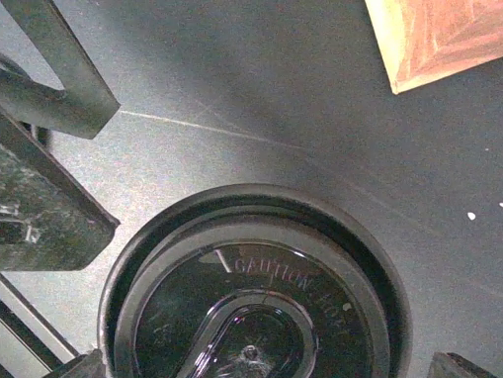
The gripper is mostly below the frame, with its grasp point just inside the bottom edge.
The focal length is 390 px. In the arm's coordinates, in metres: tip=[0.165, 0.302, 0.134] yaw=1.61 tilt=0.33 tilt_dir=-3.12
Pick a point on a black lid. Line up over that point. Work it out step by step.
Black lid: pixel (255, 336)
Going straight down, the gripper lands at: (266, 361)
Error right in the picture ≈ -0.004 m
Error up in the picture ≈ 0.007 m
Picture right, in the arm's axes = (cos(yaw), sin(yaw)) = (cos(1.61), sin(1.61)) = (-0.039, 0.999)
Picture up, in the arm's axes = (-sin(yaw), cos(yaw)) = (-0.999, -0.039)
Move = error right × picture right + error up × picture up = -0.004 × (-0.039, 0.999) + 0.007 × (-0.999, -0.039) = (-0.007, -0.004) m
Target = tip + move = (0.165, 0.302) + (-0.007, -0.004) = (0.158, 0.298) m
Length of the move = √((-0.007)² + (-0.004)²) = 0.008 m
Lined up to begin with (within 0.02 m)? 0.008 < 0.02, so yes
